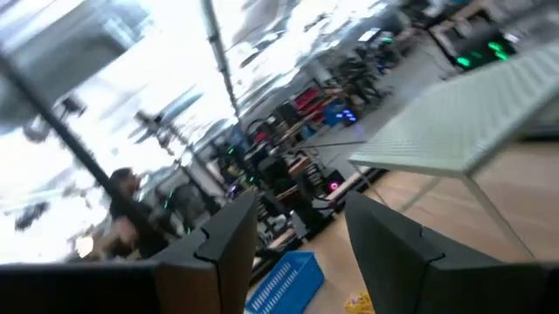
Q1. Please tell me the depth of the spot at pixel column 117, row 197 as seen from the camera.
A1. 73.2 cm

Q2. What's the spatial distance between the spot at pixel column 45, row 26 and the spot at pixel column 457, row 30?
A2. 386.4 cm

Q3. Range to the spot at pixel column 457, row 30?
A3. 314.3 cm

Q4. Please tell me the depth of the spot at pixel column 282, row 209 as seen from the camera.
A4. 62.4 cm

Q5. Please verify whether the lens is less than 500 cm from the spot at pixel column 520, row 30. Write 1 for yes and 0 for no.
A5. 1

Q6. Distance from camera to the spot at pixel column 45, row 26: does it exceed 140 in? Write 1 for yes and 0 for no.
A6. 0

